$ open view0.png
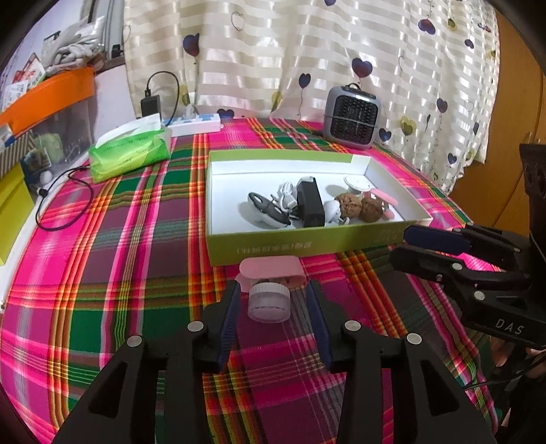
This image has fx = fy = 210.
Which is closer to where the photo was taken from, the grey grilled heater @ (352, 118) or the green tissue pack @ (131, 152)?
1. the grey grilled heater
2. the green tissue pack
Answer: 2
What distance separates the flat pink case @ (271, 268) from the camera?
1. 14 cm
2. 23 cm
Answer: 1
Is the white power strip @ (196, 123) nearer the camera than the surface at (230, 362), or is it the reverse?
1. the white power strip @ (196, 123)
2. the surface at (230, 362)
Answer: 2
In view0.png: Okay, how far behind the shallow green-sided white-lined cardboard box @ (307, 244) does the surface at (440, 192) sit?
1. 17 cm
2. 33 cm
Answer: 1
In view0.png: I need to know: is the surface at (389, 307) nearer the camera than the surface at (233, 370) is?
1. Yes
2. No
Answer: 2
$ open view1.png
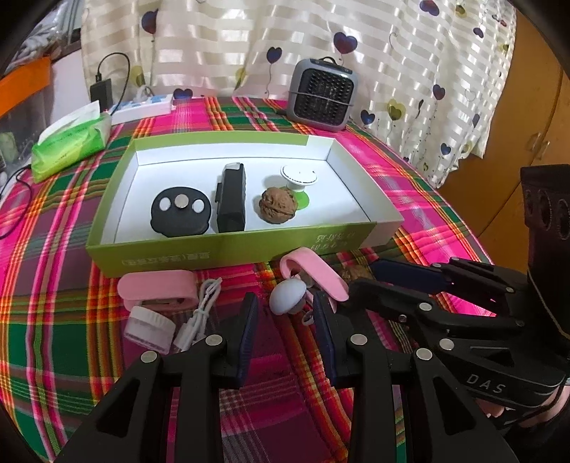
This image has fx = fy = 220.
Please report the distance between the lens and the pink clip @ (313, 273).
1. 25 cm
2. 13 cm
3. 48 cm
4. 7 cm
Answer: 2
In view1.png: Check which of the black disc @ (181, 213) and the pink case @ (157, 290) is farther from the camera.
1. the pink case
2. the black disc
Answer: 2
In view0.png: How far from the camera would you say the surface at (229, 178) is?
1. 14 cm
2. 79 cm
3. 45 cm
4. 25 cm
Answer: 4
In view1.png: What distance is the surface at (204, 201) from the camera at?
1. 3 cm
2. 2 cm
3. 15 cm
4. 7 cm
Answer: 3
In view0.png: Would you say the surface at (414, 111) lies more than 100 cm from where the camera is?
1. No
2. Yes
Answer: 1
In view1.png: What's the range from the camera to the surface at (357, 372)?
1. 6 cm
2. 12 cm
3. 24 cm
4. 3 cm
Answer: 1
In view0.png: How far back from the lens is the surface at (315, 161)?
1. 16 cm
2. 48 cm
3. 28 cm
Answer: 3
